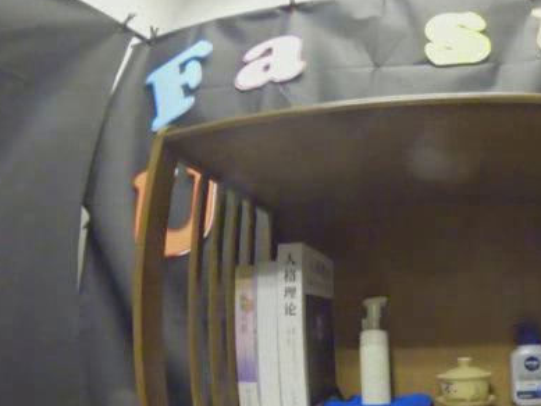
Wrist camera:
1. Does the white pump bottle at (374, 353) or the small lidded cup at (465, 385) sit farther from the camera?
white pump bottle
2. Find the real distance, not the image one, between the small lidded cup at (465, 385) and the white pump bottle at (374, 353). (Unit: centimetres)
14.6
3. How far back from the lens is the countertop stand upright books at (284, 342) (centimetres)?
55.9
4. how far away is the spot at pixel (388, 143) from the camera in this shot
(Unit: centimetres)
50.3
5. How far do you reckon the spot at pixel (207, 111) is from the countertop stand upright books at (284, 342) (centimetres)?
105.5
6. Can you estimate how far the spot at pixel (472, 270) is from the spot at pixel (388, 143) (centimetres)?
29.7
7. Does the spot at pixel (481, 45) or the spot at pixel (277, 394) sit farther from the camera?
spot at pixel (481, 45)
